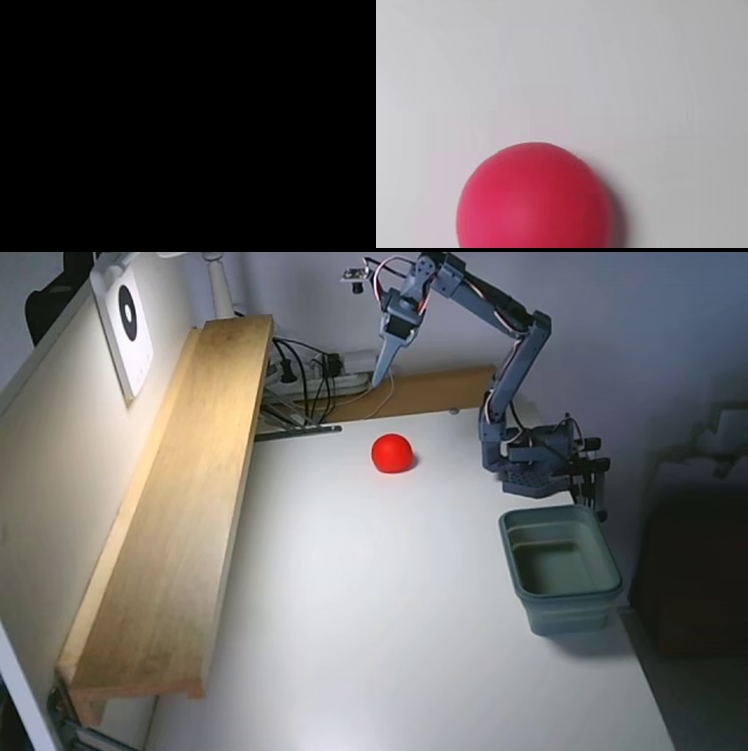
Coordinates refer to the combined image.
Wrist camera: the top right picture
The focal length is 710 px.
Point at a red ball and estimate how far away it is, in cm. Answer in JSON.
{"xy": [533, 220], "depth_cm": 24.8}
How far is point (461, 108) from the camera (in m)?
0.30
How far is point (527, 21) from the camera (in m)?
0.31
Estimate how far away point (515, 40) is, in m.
0.31
